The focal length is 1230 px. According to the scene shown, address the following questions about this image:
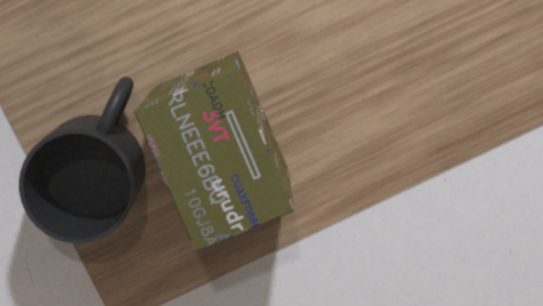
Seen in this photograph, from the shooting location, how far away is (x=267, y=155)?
0.704 m

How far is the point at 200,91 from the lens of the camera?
69.8 cm

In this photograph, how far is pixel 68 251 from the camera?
2.865 feet

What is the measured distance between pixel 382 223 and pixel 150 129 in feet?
0.772

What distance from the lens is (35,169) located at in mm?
830

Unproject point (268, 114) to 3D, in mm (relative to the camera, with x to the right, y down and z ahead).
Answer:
(-2, -27, 859)

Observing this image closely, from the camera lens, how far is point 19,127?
858mm

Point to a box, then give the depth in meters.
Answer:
[216,151], 0.703 meters

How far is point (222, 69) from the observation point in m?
0.735

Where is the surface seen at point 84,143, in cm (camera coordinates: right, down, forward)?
(-13.1, -0.7, 85.6)

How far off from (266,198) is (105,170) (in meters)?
0.190

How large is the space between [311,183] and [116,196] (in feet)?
0.452

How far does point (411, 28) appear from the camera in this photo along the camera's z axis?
0.851m

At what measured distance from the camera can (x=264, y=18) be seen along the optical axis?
84.9cm

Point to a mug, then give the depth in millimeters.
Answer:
(84, 173), 859 millimeters
